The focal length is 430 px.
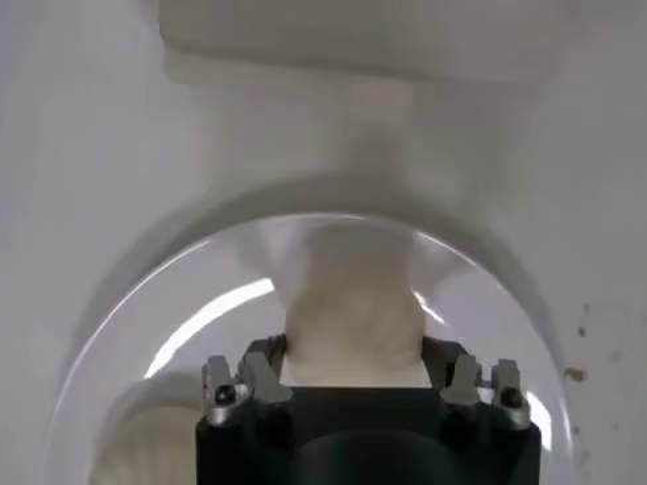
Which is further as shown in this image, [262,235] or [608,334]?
[608,334]

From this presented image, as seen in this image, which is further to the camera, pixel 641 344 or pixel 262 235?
pixel 641 344

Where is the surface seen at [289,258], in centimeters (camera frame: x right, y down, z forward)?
(-2.0, 1.0, 25.5)

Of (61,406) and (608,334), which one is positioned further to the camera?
(608,334)

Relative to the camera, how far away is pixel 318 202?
0.270 metres

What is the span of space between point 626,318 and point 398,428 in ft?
0.776

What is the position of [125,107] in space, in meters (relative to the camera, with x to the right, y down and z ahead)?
(-0.118, -0.081, 0.259)

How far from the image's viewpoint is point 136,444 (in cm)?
22.8

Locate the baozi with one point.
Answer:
[352, 316]

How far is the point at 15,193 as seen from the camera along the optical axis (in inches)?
10.11

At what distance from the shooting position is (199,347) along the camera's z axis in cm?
25.9

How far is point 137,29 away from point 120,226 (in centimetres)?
11.7

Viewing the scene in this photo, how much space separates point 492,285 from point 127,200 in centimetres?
23.0

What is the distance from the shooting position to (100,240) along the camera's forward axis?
26.1cm

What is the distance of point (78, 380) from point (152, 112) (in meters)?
0.160

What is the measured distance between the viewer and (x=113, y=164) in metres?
0.260

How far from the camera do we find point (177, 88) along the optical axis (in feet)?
0.856

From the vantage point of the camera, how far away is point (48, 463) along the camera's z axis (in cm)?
24.5
